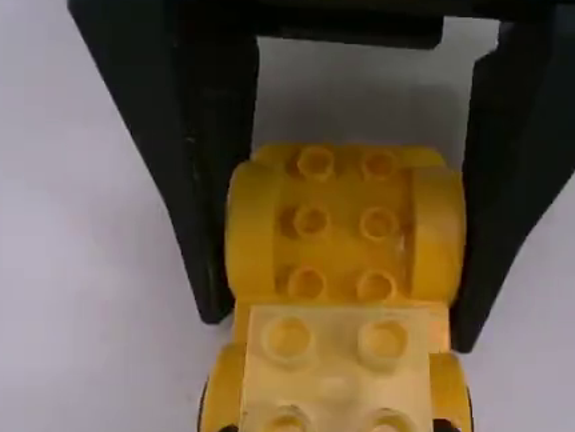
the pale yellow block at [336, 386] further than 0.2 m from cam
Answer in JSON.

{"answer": false}

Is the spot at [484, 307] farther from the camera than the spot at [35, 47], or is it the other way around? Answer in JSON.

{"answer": "spot at [35, 47]"}

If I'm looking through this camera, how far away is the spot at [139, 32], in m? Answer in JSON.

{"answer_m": 0.097}

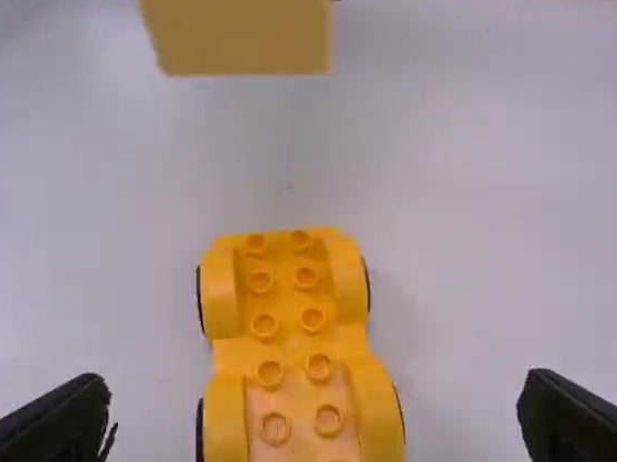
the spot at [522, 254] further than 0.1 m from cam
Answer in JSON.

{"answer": true}

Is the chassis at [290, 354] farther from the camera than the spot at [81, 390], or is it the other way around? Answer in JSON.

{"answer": "chassis at [290, 354]"}

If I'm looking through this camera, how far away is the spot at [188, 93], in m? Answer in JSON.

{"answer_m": 0.244}

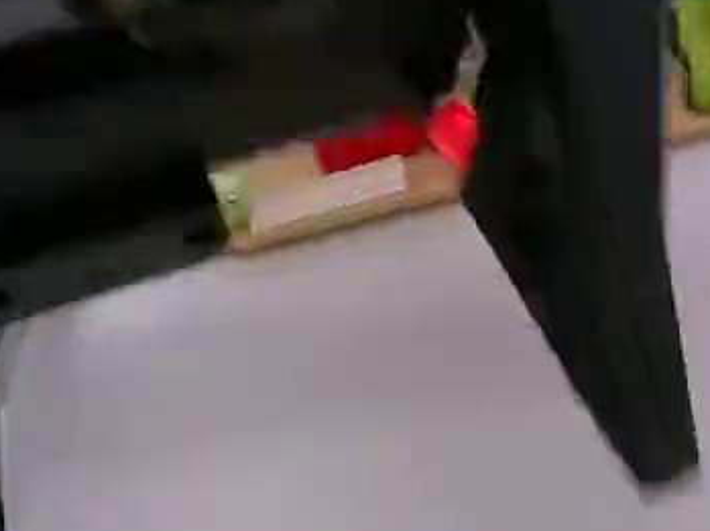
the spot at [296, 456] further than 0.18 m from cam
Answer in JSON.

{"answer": true}

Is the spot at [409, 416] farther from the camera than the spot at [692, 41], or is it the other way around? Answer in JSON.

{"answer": "spot at [692, 41]"}

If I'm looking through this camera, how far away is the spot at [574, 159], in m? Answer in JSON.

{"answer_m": 0.110}

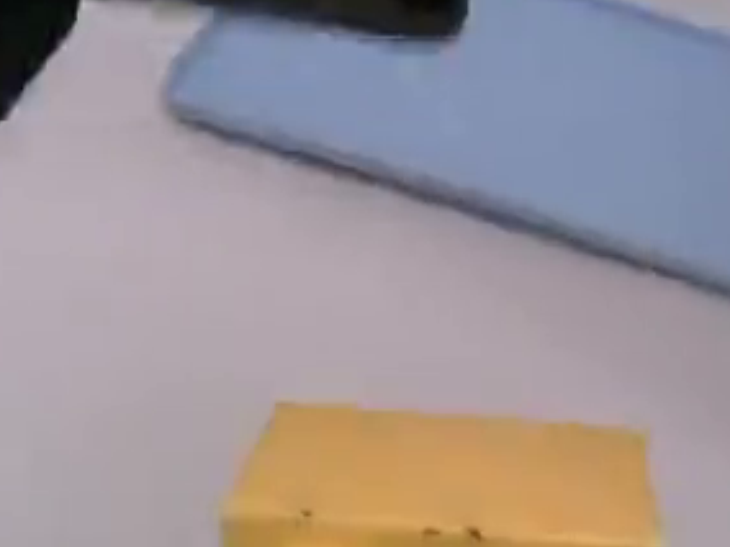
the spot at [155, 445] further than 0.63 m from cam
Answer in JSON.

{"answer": false}

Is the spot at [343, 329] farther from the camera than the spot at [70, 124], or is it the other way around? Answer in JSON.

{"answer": "spot at [70, 124]"}

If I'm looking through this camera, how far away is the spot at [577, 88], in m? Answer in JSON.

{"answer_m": 0.598}

